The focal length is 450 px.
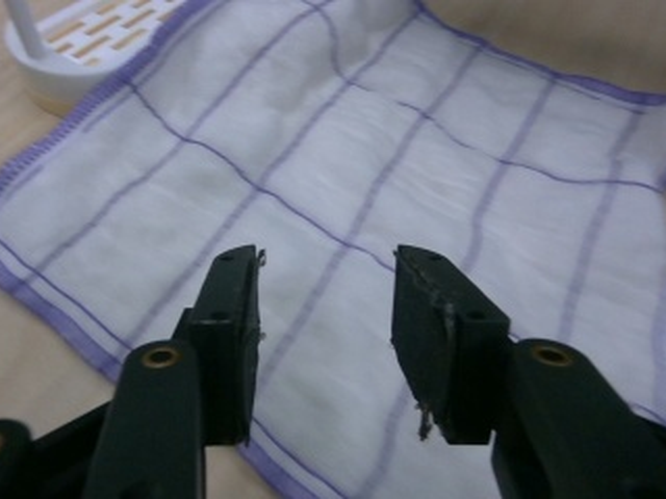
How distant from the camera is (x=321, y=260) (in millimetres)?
175

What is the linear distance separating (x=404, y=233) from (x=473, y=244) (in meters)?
0.029

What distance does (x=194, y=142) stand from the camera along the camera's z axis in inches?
7.72

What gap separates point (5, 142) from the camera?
7.05 inches

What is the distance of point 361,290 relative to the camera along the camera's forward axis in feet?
0.559

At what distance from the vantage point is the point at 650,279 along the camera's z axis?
0.199 metres

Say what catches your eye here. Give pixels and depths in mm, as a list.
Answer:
- cloth (392,175): 205 mm

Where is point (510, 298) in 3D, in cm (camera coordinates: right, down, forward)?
(6.8, 1.9, 18.0)

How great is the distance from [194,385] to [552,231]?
18.4 cm

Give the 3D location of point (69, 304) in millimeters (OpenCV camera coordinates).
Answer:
(-90, 19, 146)

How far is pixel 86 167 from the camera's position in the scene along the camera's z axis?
0.179 m

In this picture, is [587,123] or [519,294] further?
[587,123]

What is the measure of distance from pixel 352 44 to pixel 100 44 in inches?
5.25

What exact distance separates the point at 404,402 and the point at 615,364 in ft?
0.269

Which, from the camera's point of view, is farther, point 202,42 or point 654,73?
point 654,73

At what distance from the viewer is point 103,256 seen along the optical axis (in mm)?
158

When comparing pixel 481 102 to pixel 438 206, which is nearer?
pixel 438 206

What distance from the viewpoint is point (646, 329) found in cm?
18.4
